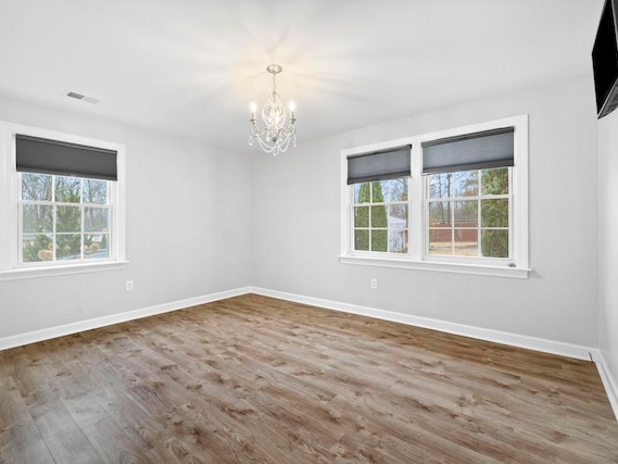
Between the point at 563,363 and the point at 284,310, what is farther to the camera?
the point at 284,310

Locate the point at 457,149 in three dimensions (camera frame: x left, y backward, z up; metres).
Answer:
(-1.69, -3.67, 0.94)

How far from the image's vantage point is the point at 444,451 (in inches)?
68.6

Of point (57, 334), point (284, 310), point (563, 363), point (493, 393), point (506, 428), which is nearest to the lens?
point (506, 428)

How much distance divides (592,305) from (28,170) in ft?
18.8

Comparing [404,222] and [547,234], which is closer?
[547,234]

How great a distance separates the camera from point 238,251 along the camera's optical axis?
5662 millimetres

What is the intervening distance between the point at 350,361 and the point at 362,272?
169 cm

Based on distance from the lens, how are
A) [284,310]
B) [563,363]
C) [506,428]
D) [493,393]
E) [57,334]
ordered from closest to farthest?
[506,428] → [493,393] → [563,363] → [57,334] → [284,310]

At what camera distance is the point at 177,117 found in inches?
156

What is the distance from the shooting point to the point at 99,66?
2716 millimetres

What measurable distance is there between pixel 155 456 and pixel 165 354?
148 centimetres

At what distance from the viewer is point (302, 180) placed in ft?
16.7

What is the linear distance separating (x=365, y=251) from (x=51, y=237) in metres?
3.87

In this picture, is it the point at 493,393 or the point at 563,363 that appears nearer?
the point at 493,393

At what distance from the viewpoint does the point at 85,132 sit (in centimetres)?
387

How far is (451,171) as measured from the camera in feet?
12.1

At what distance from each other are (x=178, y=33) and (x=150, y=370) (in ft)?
8.68

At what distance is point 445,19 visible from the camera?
216 centimetres

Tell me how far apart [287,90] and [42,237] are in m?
3.19

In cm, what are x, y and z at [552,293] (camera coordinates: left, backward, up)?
(-233, -310, -59)

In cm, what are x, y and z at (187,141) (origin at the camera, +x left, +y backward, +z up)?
(184, -488, 136)

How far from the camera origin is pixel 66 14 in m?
2.08
